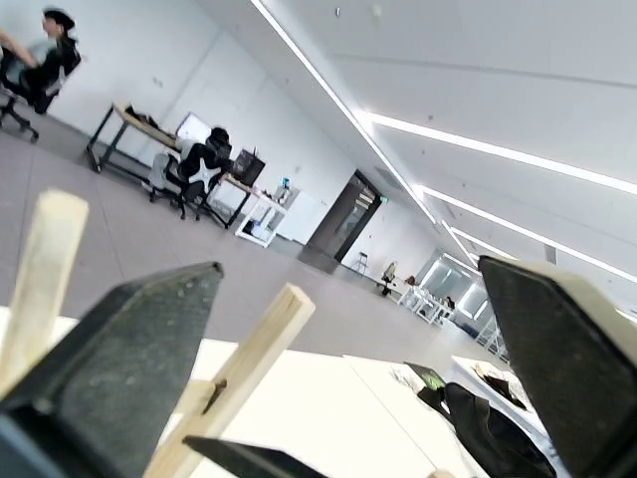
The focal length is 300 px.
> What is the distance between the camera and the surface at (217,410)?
20.2 centimetres
